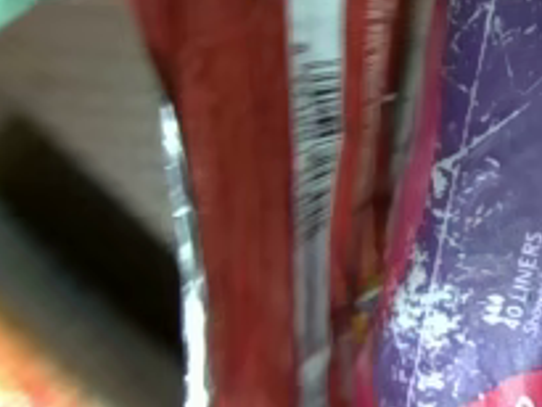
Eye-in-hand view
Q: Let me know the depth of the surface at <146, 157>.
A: 18.1 centimeters
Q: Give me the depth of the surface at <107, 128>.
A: 18.0 centimeters
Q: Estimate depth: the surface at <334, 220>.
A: 14.7 centimeters
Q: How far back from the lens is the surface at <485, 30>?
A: 9.4 centimeters
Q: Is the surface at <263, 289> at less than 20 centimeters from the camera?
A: Yes
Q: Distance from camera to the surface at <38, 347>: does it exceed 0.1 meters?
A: Yes
